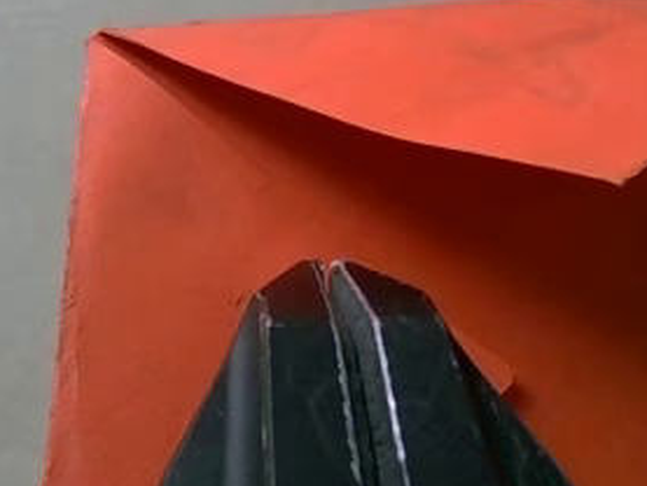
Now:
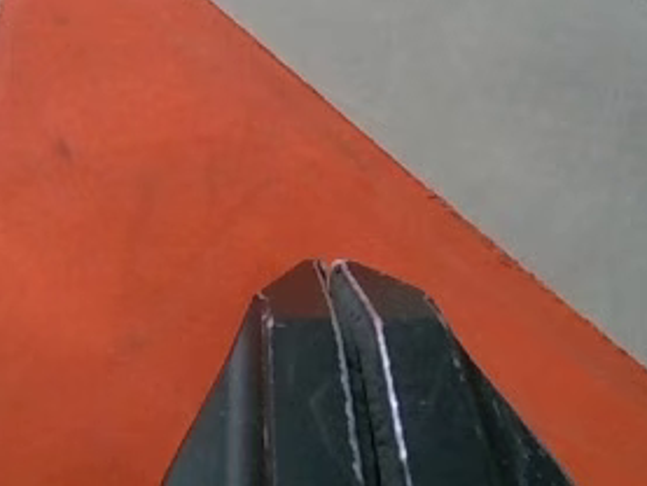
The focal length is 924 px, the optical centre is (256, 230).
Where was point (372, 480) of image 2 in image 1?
on the gripper
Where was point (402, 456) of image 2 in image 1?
on the gripper
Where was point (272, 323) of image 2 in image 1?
on the gripper
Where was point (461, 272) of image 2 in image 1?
out of view
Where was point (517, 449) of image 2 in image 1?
on the gripper
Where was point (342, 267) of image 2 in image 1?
on the gripper
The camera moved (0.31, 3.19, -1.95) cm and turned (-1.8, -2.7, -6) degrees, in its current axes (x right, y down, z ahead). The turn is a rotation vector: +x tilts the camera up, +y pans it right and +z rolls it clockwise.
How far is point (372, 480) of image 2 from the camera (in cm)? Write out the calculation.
Same point in image 1: it moves with the camera, so can't triangulate
Depth ≈ 6.3 cm
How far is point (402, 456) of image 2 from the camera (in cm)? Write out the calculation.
Same point in image 1: it moves with the camera, so can't triangulate
Depth ≈ 6.3 cm
